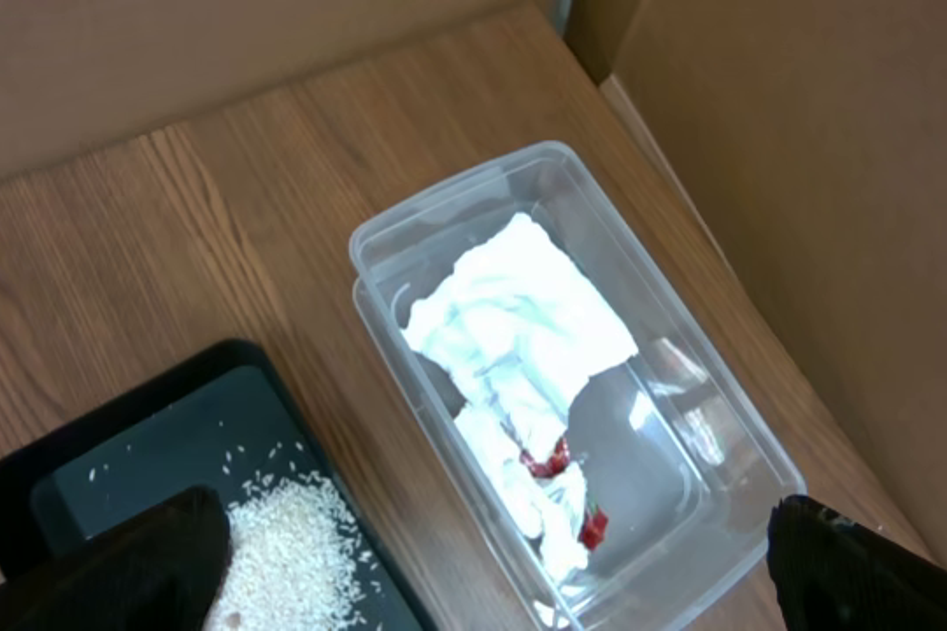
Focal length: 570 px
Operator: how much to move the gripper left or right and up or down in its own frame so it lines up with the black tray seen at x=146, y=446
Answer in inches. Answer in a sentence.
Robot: To center the black tray seen at x=146, y=446 on the tool axis, the gripper moves 9.8 inches to the left and 7.2 inches down.
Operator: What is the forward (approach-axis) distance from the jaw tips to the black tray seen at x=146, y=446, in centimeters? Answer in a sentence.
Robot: Moving straight along its axis, the tool tip reaches the level of the black tray seen at x=146, y=446 after 24.4 centimeters.
